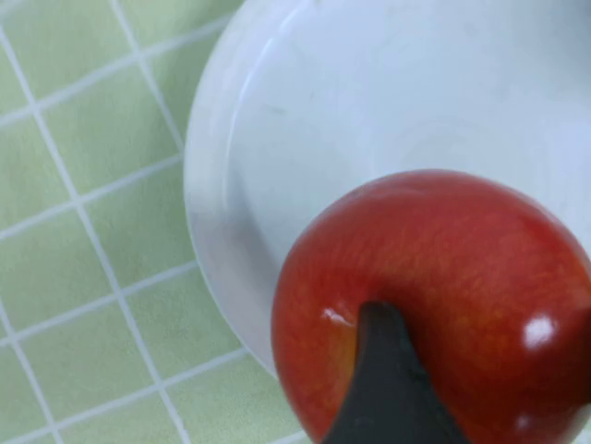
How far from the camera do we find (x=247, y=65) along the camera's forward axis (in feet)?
0.670

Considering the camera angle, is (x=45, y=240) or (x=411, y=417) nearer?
(x=411, y=417)

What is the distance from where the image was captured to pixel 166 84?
213mm

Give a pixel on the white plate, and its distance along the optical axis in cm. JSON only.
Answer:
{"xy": [278, 140], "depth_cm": 21.0}

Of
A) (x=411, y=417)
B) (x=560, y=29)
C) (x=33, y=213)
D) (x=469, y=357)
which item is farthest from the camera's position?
(x=33, y=213)

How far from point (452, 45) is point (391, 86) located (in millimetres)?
26

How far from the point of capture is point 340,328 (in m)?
0.123

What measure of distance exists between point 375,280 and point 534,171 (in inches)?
4.58

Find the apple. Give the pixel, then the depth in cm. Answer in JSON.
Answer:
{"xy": [463, 269], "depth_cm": 10.9}

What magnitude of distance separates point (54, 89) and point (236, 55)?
0.075m

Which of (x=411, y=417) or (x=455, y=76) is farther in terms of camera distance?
(x=455, y=76)

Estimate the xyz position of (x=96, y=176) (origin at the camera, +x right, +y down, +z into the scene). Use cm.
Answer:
(-7.6, -2.3, 21.8)

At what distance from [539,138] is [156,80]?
14.3cm

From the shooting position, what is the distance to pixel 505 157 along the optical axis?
0.204 metres

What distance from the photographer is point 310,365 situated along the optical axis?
5.04 inches

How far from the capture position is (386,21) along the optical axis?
205mm

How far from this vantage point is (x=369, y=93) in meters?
0.207

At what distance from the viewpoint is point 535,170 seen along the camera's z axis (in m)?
0.204

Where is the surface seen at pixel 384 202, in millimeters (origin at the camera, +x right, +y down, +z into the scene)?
(20, -7, 121)
